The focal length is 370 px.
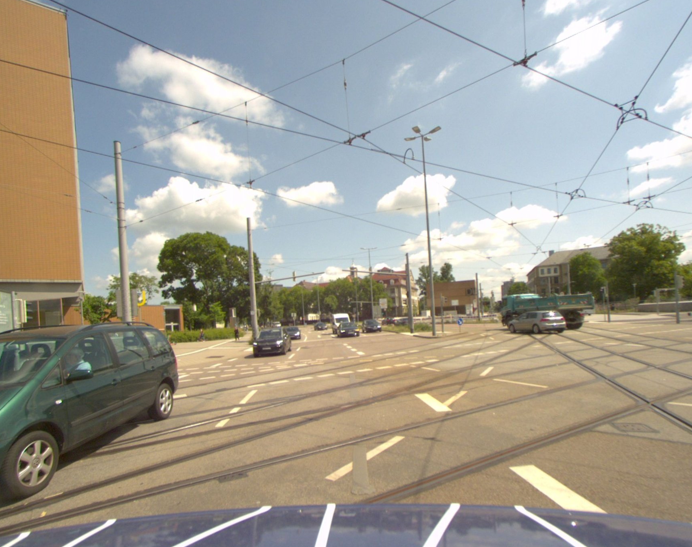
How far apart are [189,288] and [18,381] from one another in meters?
68.1

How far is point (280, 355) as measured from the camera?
69.8ft

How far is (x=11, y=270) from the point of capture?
37.1 meters

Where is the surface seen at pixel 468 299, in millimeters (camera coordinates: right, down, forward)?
(23199, 5066, 70639)

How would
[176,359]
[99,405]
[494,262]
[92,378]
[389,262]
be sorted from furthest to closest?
[389,262] → [494,262] → [176,359] → [92,378] → [99,405]

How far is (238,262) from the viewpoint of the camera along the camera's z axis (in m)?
73.5

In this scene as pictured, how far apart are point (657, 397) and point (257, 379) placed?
32.1ft

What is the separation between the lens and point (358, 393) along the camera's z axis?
27.4 ft

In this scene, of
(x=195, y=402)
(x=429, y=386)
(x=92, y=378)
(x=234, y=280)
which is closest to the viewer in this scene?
(x=92, y=378)

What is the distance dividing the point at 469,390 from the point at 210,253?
75010mm

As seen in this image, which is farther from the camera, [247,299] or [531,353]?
[247,299]

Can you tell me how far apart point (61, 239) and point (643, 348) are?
5078 cm

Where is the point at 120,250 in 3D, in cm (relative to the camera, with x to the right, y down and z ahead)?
(-1015, -101, 1630)

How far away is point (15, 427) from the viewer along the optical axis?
129 inches

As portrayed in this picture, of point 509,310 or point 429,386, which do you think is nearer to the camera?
point 429,386

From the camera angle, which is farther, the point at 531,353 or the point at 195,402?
the point at 531,353

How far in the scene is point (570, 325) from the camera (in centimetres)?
2160

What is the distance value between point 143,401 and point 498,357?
507 inches

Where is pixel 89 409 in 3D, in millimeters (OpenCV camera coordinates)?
(-3175, 1675, 4227)

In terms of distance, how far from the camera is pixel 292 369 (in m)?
13.4

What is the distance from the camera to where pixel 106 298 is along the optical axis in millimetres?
42401

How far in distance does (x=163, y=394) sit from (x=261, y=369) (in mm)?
7987

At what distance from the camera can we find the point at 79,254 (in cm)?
4087
